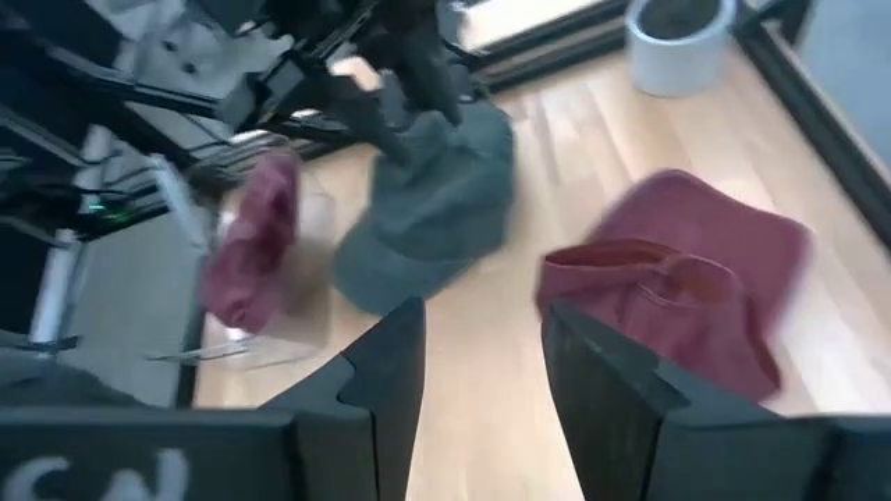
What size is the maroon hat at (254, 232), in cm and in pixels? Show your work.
True size ≈ 19.6 cm
Edge pixels: (234, 327), (272, 152)
Apparent size = √((272 - 234)² + (327 - 152)²) = 179 px
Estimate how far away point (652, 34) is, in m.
0.501
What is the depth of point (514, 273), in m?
0.493
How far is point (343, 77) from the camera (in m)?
0.282
